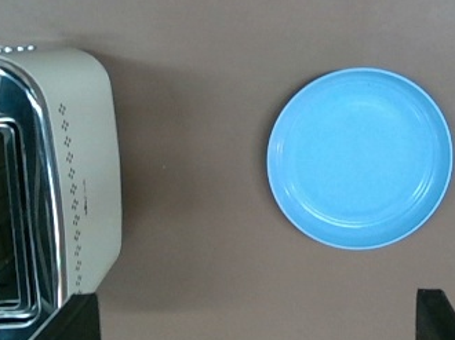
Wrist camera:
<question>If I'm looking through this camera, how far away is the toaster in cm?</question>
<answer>Estimated at 38.8 cm.</answer>
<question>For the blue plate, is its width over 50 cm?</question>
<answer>no</answer>
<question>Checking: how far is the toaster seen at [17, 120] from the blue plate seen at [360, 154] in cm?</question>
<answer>Approximately 33.9 cm.</answer>
